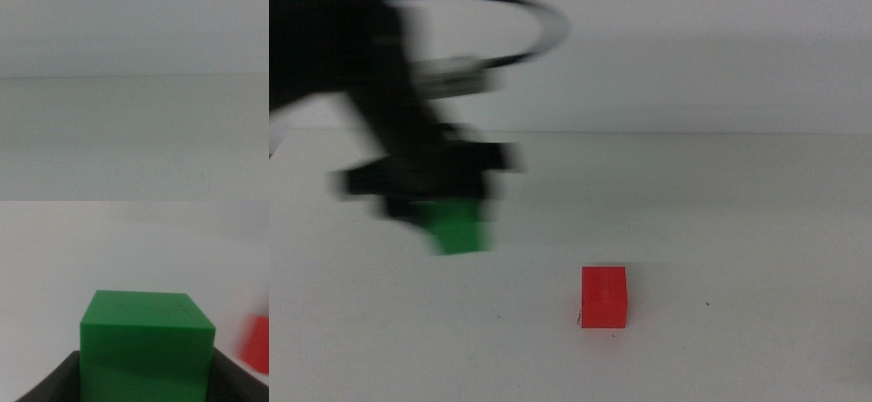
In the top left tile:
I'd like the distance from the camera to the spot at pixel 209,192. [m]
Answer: 0.423 m
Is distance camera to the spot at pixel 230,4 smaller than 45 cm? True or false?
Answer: false
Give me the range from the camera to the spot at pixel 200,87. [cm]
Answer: 62.4 cm
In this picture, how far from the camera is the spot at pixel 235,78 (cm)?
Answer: 64.7 cm
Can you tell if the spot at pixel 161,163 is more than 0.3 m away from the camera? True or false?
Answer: true
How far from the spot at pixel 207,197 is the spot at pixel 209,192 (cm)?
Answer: 0.6 cm
